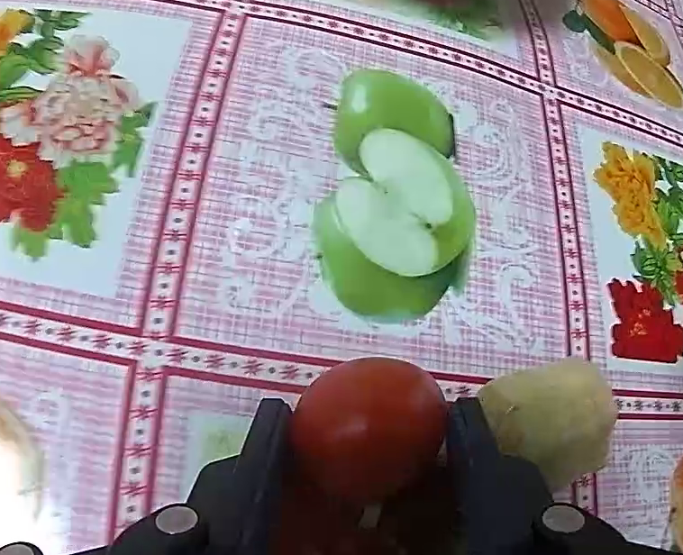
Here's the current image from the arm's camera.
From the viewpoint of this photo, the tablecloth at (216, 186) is 0.149 m away.
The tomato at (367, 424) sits 0.106 m from the camera.
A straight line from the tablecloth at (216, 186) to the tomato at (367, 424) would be 0.079 m long.
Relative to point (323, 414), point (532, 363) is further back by 0.045 m.
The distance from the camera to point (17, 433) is 0.111 m.
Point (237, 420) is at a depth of 0.128 m.
